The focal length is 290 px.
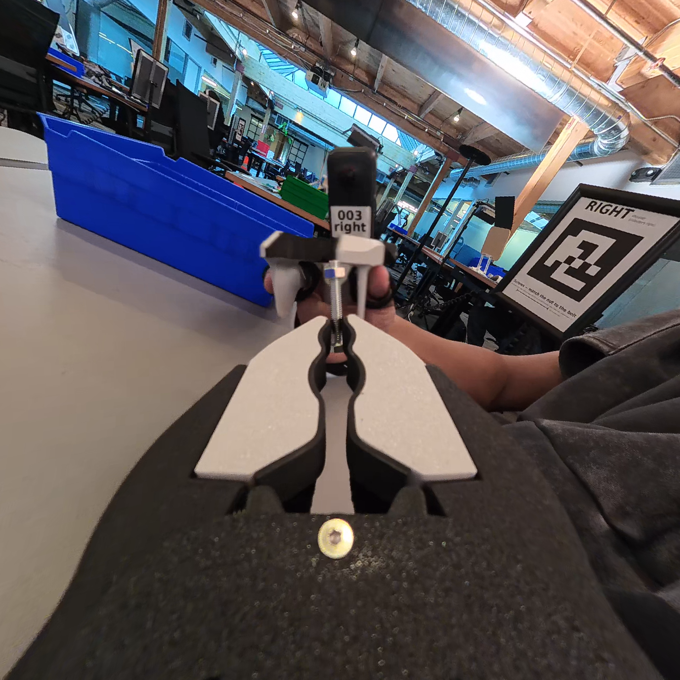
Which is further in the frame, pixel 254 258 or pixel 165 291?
pixel 254 258

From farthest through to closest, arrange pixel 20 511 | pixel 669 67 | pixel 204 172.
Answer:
pixel 669 67
pixel 204 172
pixel 20 511

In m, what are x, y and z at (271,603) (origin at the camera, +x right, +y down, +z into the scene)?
(-0.010, 0.039, 0.042)

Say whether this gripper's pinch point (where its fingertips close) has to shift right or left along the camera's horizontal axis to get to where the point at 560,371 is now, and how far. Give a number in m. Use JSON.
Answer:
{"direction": "right", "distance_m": 0.277}

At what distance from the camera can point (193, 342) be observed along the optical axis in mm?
262

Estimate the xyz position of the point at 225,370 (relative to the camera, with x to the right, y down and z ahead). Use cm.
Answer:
(-10.0, 2.7, 24.9)

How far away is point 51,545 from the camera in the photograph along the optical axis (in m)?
0.117

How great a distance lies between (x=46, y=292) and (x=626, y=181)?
572.6cm

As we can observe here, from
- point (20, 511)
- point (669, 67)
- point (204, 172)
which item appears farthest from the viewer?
point (669, 67)

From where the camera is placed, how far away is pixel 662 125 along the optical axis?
3.346 meters

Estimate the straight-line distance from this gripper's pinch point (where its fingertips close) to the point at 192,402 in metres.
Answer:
0.135

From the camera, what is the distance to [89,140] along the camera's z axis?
0.292 meters

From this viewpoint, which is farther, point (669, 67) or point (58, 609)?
point (669, 67)

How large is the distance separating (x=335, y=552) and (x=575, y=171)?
6324 millimetres

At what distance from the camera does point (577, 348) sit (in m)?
0.337

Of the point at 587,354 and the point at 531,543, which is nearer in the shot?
the point at 531,543

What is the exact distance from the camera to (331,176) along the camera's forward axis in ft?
0.859

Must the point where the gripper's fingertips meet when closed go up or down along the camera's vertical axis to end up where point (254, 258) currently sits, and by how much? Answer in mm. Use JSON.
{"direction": "up", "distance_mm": 90}

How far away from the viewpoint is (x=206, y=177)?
0.491 meters

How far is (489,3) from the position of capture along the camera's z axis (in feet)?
8.760

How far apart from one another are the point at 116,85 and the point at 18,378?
4.635m

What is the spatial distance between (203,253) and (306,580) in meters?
0.375

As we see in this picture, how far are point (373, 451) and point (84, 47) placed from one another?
7.696m

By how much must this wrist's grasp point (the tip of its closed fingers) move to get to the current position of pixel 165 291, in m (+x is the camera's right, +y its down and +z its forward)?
(-0.190, -0.043, 0.168)

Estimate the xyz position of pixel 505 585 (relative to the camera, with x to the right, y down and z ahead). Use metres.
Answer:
(0.025, 0.038, 0.044)

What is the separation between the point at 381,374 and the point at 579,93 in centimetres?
446.9

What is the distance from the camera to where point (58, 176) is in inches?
12.37
